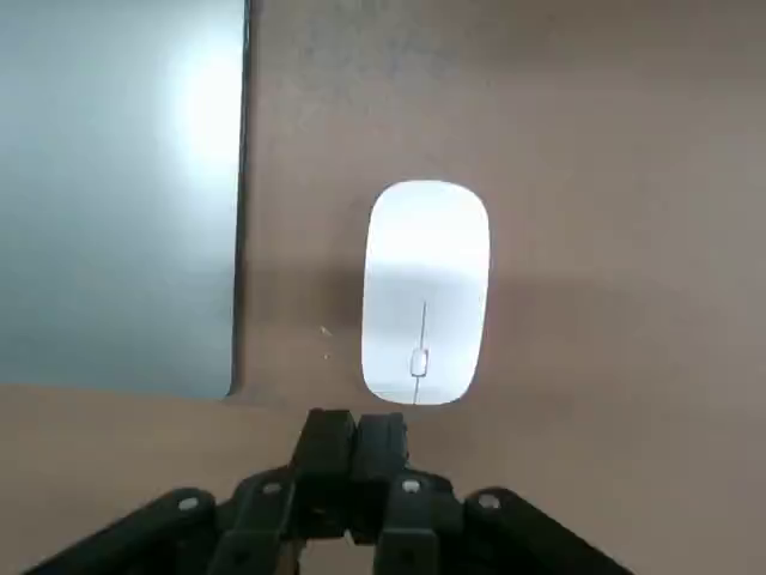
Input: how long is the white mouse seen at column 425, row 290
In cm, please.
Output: 11.1
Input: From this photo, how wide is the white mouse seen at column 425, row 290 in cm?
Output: 5.9
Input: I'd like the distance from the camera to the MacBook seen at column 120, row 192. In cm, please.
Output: 21.9
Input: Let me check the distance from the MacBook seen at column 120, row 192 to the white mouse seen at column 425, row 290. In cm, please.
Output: 15.3
